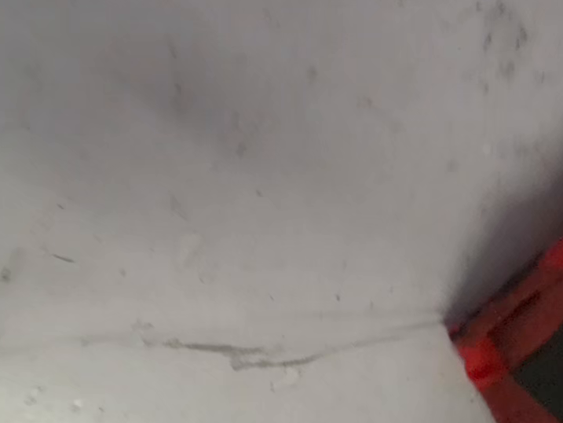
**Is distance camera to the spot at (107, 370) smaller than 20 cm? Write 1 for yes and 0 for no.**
1

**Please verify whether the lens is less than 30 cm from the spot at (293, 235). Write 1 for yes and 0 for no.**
1

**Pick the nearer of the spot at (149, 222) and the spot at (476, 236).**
spot at (149, 222)

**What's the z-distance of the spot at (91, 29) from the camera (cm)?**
13.8

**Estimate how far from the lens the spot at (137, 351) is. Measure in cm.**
15.5

